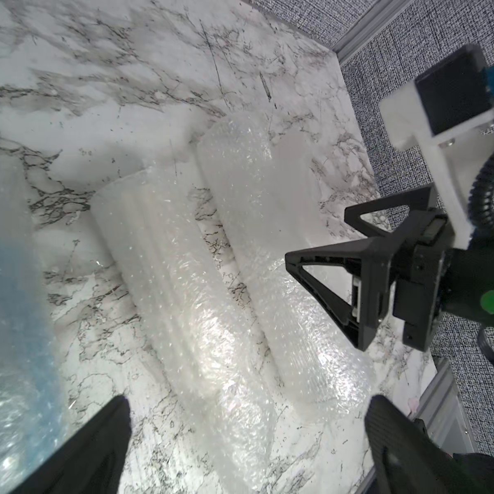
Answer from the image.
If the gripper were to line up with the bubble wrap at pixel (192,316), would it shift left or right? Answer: left
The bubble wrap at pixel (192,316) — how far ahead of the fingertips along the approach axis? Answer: 10.1 cm
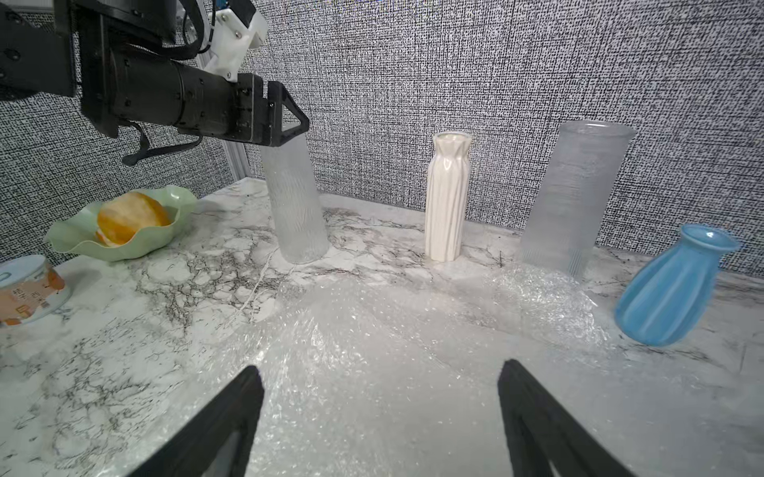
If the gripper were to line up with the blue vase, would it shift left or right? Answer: right
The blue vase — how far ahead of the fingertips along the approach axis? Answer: 15.7 cm
